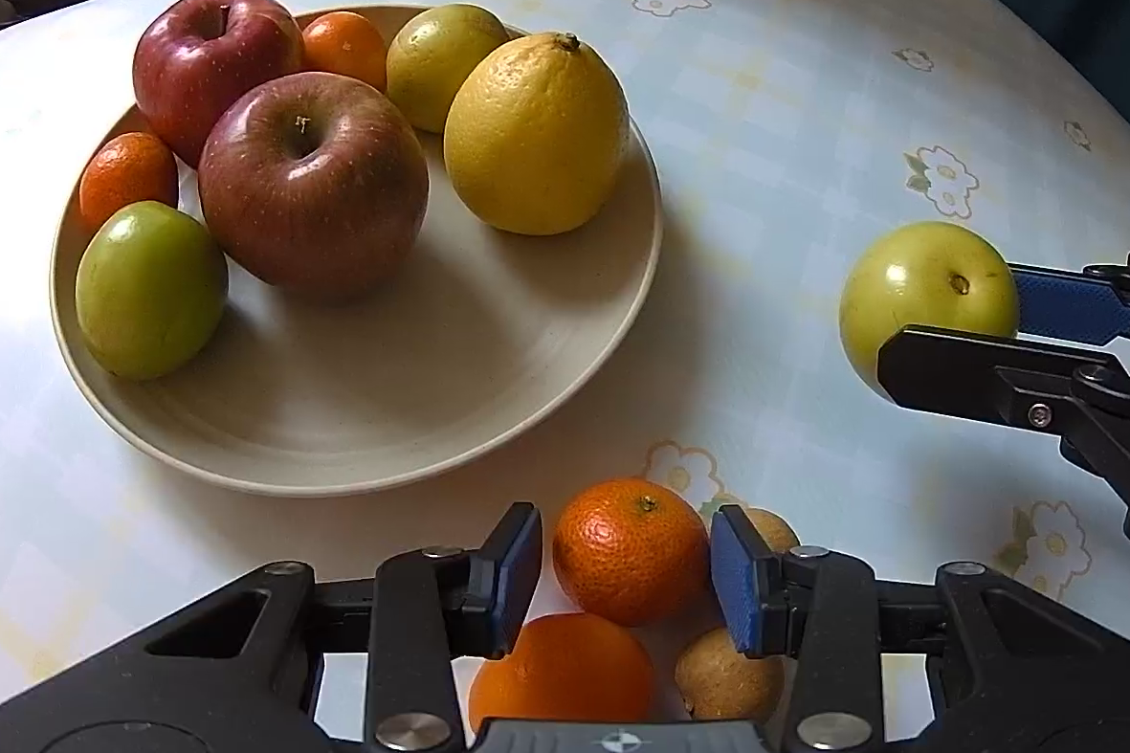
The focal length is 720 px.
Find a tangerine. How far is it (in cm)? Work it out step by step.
Pixel: (632, 552)
Edge pixels: (625, 477), (635, 627)
Size in the image = sqrt((635 - 625)^2 + (627 - 477)^2) = 150 px
Real size: about 3.4 cm
Distance = focal length * real size / size in the image = 720 * 3.4 / 150 = 16.3 cm
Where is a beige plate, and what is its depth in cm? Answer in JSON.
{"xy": [331, 461], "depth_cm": 17.5}
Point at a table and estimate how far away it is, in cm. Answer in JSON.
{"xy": [829, 88], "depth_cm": 31.2}
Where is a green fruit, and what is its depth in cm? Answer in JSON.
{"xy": [924, 289], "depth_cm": 15.5}
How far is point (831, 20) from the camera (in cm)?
34.8
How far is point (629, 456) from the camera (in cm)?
20.2
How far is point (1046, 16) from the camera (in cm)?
45.6
